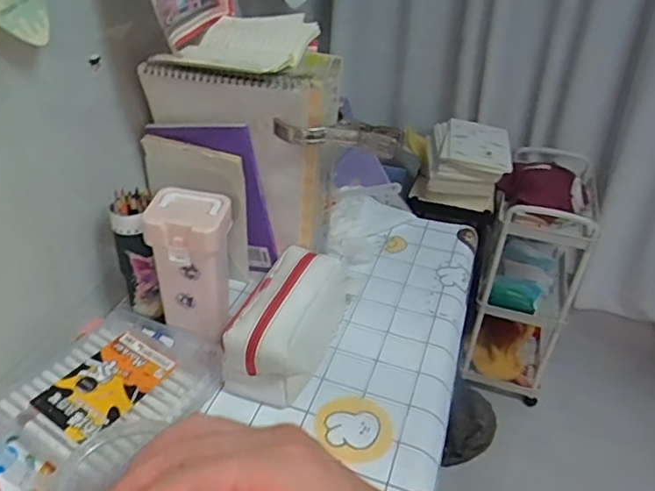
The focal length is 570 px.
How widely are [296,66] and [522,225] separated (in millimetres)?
897

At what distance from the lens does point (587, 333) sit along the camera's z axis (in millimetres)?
1859

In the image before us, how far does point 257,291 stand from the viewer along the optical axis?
0.656m

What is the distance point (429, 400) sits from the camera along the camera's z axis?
2.101 feet

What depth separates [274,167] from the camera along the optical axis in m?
0.672

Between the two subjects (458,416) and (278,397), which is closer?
(278,397)

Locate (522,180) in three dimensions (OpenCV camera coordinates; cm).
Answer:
(49.1, -16.5, 147.5)

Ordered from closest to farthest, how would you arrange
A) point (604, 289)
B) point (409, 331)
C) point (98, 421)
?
1. point (98, 421)
2. point (409, 331)
3. point (604, 289)

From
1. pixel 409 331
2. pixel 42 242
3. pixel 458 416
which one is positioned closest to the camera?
pixel 42 242

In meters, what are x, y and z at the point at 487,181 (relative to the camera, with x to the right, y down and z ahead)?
(0.381, -0.154, 1.391)

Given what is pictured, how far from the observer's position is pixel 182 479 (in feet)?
0.835

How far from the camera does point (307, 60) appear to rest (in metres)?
0.638

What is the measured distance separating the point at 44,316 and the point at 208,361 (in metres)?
0.183

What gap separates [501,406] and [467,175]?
3.038 feet

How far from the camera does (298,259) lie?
0.684 meters

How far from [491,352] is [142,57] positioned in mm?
1349

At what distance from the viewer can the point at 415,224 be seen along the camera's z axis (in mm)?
930

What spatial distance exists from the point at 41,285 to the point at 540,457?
1.822 m

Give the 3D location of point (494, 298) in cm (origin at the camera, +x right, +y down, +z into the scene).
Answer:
(43.6, 13.8, 151.8)

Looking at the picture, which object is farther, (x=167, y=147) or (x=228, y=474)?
(x=167, y=147)

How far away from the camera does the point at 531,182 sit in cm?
149.7

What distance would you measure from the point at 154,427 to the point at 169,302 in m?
0.165

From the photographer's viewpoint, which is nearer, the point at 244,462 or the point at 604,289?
the point at 244,462
